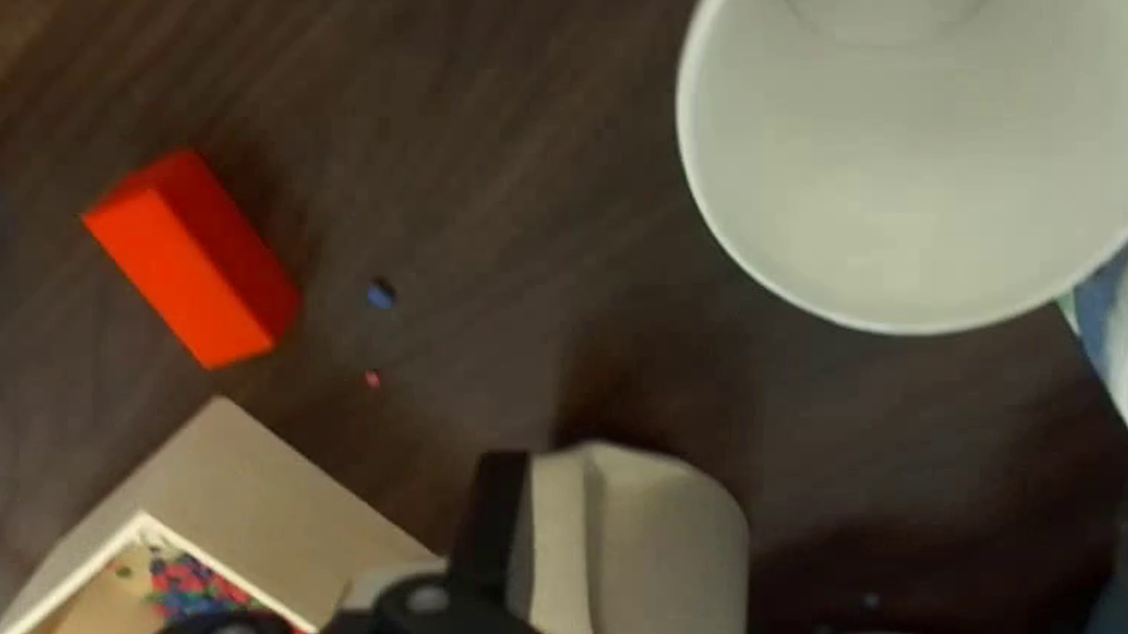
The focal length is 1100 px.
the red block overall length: 0.065 metres.
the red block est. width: 0.039 metres.
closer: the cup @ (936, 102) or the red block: The cup.
